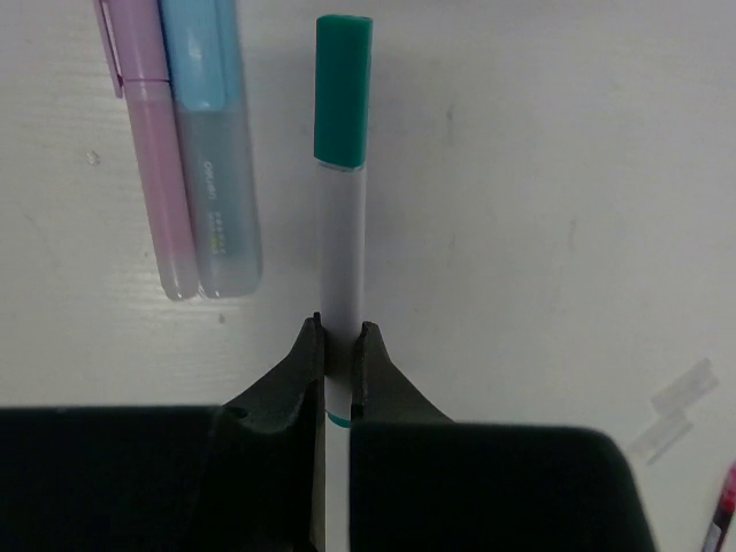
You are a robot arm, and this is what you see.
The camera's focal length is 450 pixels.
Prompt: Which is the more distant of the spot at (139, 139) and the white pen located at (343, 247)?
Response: the spot at (139, 139)

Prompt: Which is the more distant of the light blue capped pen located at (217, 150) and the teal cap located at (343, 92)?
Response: the light blue capped pen

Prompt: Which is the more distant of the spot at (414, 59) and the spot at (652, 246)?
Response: the spot at (652, 246)

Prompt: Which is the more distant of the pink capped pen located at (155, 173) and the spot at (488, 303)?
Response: the spot at (488, 303)

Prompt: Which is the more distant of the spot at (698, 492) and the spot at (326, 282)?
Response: the spot at (698, 492)

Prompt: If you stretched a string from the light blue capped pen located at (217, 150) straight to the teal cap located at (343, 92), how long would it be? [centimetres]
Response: approx. 9cm

